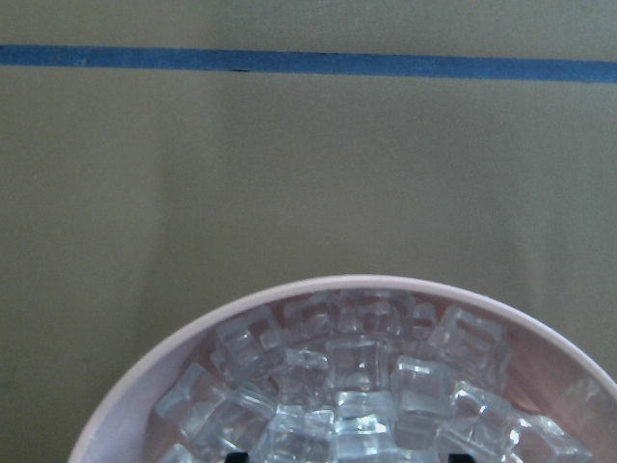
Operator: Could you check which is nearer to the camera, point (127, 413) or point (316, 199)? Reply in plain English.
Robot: Between point (127, 413) and point (316, 199), the one more in the foreground is point (127, 413).
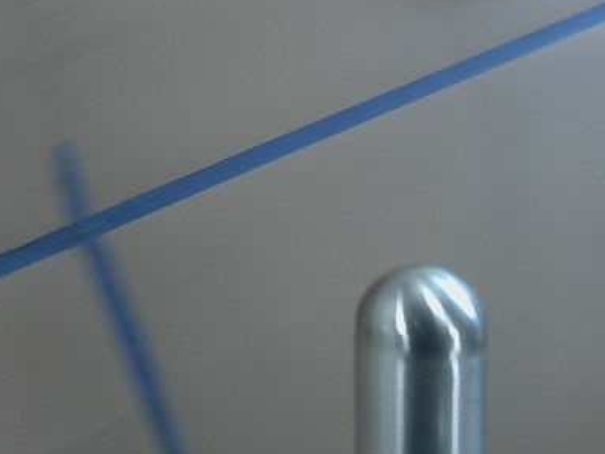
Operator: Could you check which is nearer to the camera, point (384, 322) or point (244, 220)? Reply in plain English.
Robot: Between point (384, 322) and point (244, 220), the one more in the foreground is point (384, 322).
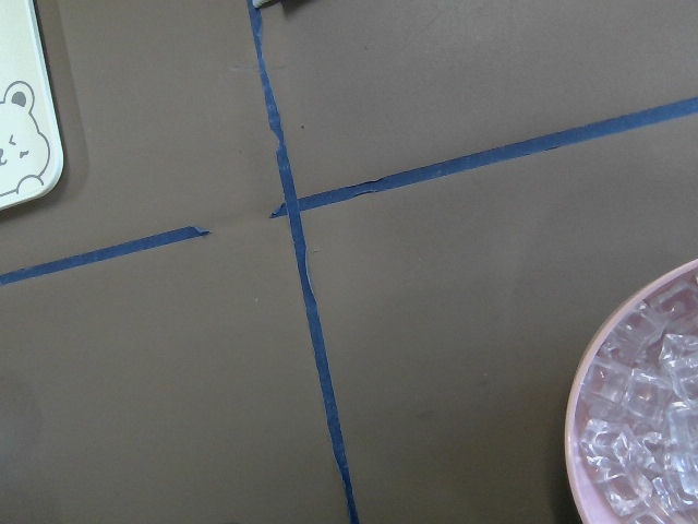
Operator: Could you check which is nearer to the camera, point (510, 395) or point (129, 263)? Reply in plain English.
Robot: Between point (510, 395) and point (129, 263), the one more in the foreground is point (510, 395).
